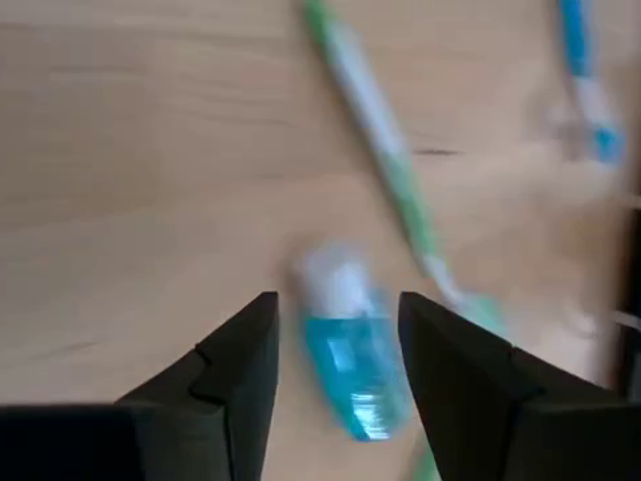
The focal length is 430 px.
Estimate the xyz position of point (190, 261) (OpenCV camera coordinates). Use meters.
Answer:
(-0.042, 0.007, 0.139)

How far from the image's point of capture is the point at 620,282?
0.41 m

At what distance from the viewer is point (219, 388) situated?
0.197 ft

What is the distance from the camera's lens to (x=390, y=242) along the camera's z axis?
0.20 meters

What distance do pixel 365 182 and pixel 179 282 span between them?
0.280 ft

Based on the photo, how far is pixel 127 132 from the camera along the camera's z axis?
0.12 metres

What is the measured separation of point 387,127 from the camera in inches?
7.10

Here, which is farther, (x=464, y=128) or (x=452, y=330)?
(x=464, y=128)

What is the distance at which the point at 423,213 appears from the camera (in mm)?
207

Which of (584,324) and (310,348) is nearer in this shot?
(310,348)

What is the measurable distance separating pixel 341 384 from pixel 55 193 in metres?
0.12

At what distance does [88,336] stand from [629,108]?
15.75 inches

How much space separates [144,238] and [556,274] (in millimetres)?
293

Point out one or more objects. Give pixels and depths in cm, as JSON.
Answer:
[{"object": "small blue tube", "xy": [354, 368], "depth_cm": 17.5}, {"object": "green toothbrush", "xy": [379, 147], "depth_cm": 18.0}]

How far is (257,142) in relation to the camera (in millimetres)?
145

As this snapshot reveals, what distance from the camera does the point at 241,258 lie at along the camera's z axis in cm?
15.0

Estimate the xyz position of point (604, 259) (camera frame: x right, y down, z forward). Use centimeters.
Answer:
(23.8, 1.6, 37.2)

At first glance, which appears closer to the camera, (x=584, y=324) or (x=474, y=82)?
(x=474, y=82)
